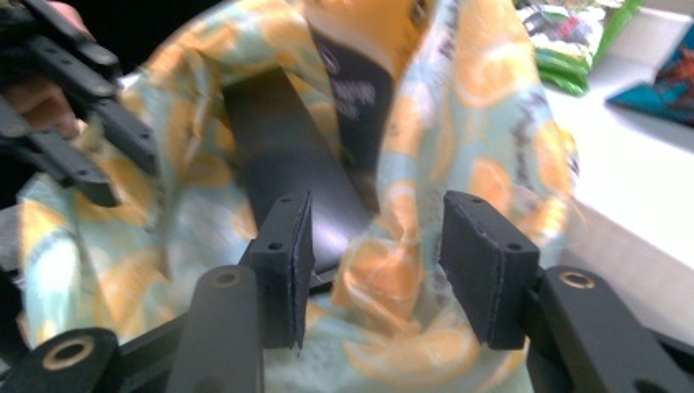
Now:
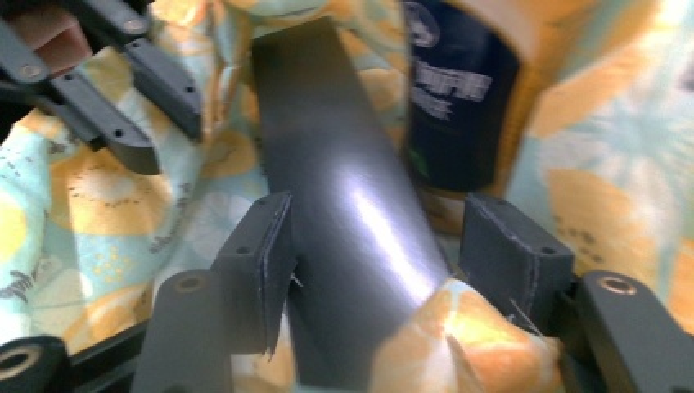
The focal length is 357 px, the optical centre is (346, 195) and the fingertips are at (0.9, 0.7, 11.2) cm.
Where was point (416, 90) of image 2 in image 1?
[338, 104]
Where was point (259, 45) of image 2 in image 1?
[229, 90]
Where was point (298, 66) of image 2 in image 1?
[258, 99]
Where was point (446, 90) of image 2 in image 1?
[352, 100]
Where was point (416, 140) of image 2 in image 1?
[343, 138]
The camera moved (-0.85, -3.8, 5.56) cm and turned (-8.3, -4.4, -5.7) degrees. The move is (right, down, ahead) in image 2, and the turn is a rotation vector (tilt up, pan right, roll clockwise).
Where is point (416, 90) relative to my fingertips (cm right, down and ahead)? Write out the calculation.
In image 1: (338, 104)
Lens distortion: small
Without the rotation = (338, 104) rotated by (8.3, 4.4, 5.7) degrees = (378, 47)
Disparity in y = 47 - 90 = -43 px
Pixels from centre = 47 - 195 = -148 px
Depth = (focal length * move down - pixels from centre * move ahead) / disparity = (357 * (-3.8) - (-148) * 5.56) / (-43) = (-1356.6 - (-822.88)) / (-43) = -533.72 / (-43) = 12.4 cm
Right of the camera = (x - centre x) * depth / focal length = (416 - 346) * 12.4 / 357 = 2.4 cm
Down from the camera = (y - centre y) * depth / focal length = (90 - 195) * 12.4 / 357 = -3.6 cm
From the fingertips = (right, down, depth) - fingertips = (2.4, -3.6, 12.4) - (0.9, 0.7, 11.2) = (1.5, -4.3, 1.2) cm
Between the fingers? no
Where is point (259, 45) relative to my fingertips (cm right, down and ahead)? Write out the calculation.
In image 1: (229, 90)
Lens distortion: small
Without the rotation = (229, 90) rotated by (8.3, 4.4, 5.7) degrees = (267, 23)
Disparity in y = 23 - 45 = -22 px
Pixels from centre = 23 - 195 = -172 px
Depth = (focal length * move down - pixels from centre * move ahead) / disparity = (357 * (-3.8) - (-172) * 5.56) / (-22) = (-1356.6 - (-956.32)) / (-22) = -400.28 / (-22) = 18.2 cm
Right of the camera = (x - centre x) * depth / focal length = (259 - 346) * 18.2 / 357 = -4.4 cm
Down from the camera = (y - centre y) * depth / focal length = (45 - 195) * 18.2 / 357 = -7.6 cm
From the fingertips = (right, down, depth) - fingertips = (-4.4, -7.6, 18.2) - (0.9, 0.7, 11.2) = (-5.3, -8.3, 7.0) cm
Between the fingers? no
